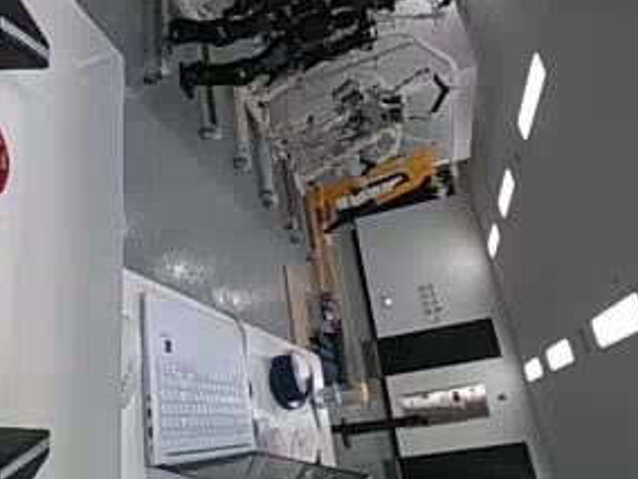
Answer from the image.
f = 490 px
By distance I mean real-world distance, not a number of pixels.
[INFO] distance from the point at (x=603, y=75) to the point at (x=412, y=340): 5.58 m
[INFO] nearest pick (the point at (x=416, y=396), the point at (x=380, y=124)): the point at (x=380, y=124)
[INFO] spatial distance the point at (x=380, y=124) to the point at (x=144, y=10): 1.95 m
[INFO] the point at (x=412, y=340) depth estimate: 8.42 m
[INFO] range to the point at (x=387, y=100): 3.69 m
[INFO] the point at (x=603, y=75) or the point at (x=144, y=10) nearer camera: the point at (x=144, y=10)
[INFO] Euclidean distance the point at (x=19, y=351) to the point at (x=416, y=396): 8.76 m
